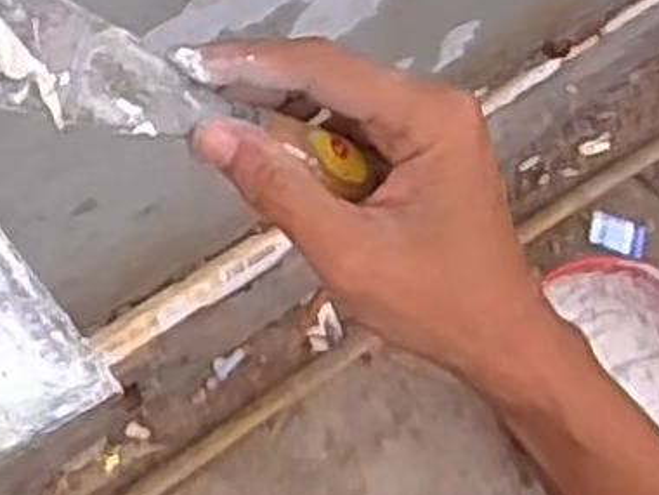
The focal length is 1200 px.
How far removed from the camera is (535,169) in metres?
1.562

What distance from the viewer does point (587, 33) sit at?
1548 mm

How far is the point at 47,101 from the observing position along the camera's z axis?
331 millimetres

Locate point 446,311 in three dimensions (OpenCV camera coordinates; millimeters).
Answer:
(33, 18, 363)

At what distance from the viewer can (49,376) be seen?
29.6cm

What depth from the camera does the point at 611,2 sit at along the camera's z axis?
151.9 cm

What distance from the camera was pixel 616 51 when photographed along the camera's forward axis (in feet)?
5.235

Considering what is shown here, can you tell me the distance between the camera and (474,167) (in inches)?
14.15

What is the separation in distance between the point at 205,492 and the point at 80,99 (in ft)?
3.649

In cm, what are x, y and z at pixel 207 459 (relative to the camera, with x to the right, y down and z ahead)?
(-14.4, 24.4, 140.8)

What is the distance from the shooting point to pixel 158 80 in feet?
1.167

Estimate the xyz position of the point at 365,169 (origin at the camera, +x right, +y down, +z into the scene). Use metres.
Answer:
(0.011, -0.025, 0.392)

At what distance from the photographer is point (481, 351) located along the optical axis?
1.224 feet
